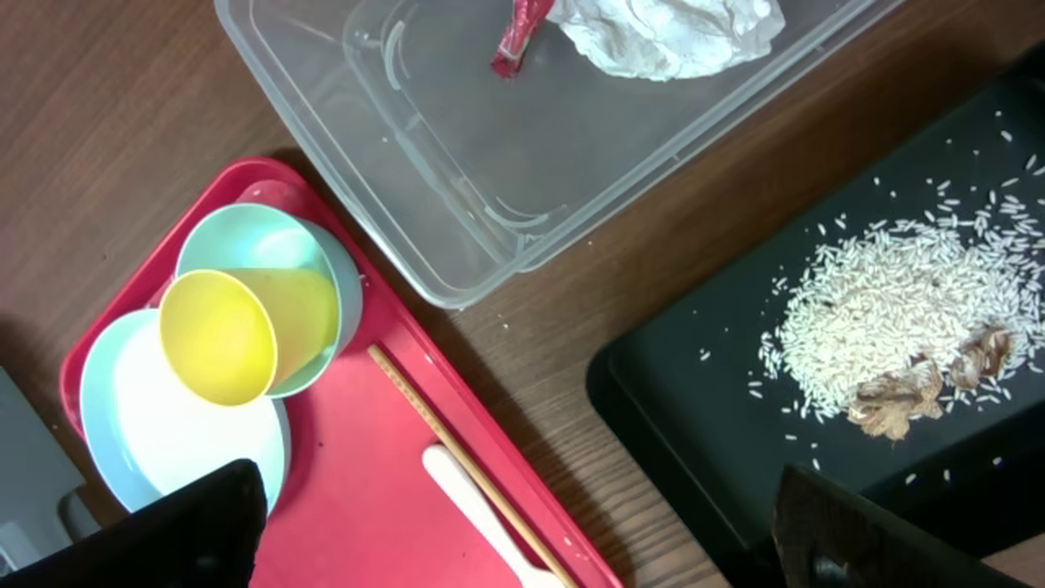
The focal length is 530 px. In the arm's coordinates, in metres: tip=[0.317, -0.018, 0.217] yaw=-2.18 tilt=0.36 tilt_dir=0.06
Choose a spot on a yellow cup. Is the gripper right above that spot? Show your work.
Yellow cup: at (249, 319)
Going straight down, the gripper lands at: (607, 296)
Gap right in the picture ≈ -0.198 m
Gap up in the picture ≈ -0.012 m
Picture right, in the arm's axes = (cos(yaw), sin(yaw)) = (cos(-2.18), sin(-2.18)) = (-0.572, -0.820)
Picture up, in the arm's axes = (-sin(yaw), cos(yaw)) = (0.820, -0.572)
Move = gap right × picture right + gap up × picture up = -0.198 × (-0.572, -0.820) + (-0.012) × (0.820, -0.572) = (0.103, 0.169) m
Goal = tip + move = (0.317, -0.018) + (0.103, 0.169) = (0.420, 0.151) m
Length of the move = √(0.103² + 0.169²) = 0.198 m
Lined up (within 0.02 m)? 0.198 ≥ 0.02, so no
